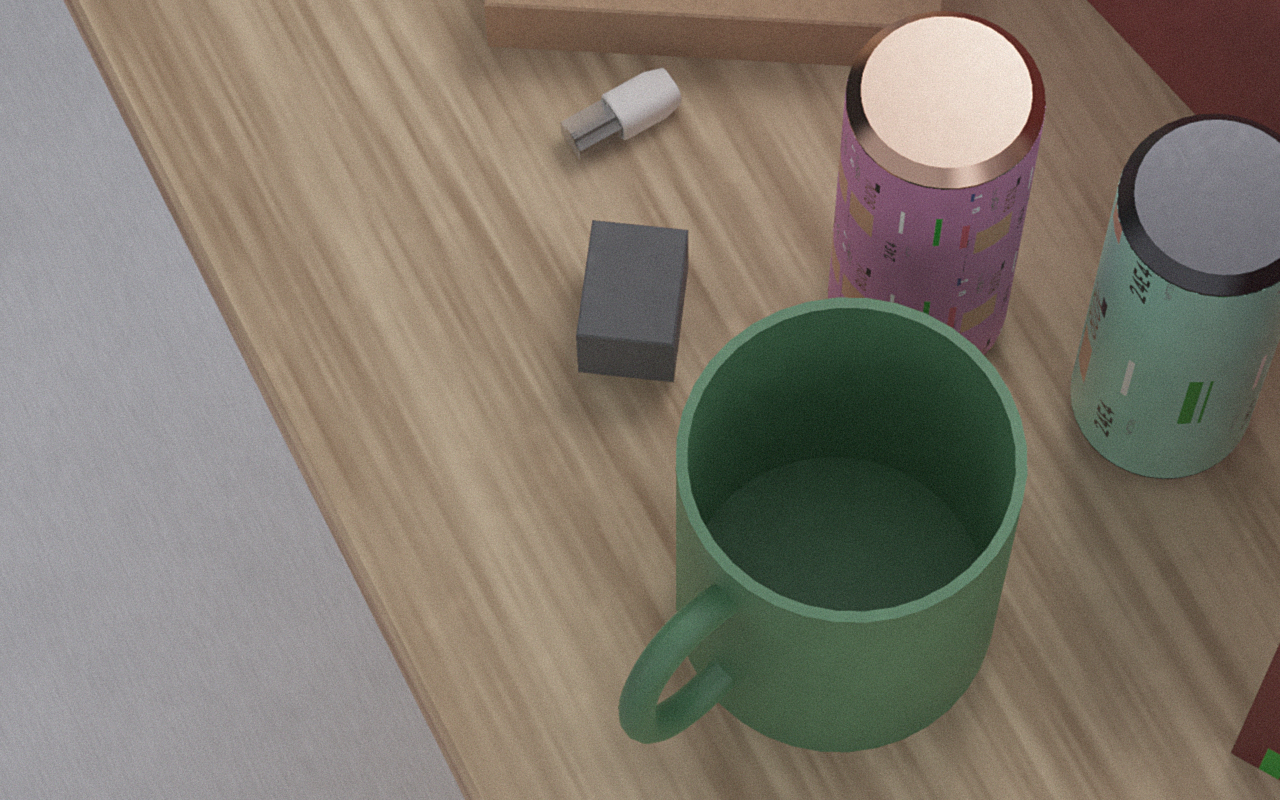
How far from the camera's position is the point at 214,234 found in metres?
1.10

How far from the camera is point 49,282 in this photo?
2.13 m

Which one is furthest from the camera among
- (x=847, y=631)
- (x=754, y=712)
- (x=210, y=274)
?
(x=210, y=274)

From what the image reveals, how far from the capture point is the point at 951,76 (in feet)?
3.18

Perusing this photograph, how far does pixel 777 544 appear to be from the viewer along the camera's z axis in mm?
1057

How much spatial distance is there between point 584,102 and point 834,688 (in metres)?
0.23

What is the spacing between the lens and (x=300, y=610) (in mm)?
2053

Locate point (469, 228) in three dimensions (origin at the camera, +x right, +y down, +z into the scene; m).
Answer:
(-0.051, -0.051, 1.103)

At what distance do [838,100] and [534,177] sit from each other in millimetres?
96

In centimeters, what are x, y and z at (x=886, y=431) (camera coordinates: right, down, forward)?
(7.0, 0.9, 104.4)

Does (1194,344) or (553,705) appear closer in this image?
(1194,344)

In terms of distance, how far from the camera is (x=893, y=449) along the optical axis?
3.456 feet

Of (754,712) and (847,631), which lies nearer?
(847,631)

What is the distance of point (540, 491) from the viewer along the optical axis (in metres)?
1.07

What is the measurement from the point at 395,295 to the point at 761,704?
0.575 feet

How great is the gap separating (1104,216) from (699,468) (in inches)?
6.77

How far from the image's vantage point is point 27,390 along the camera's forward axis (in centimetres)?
210.8
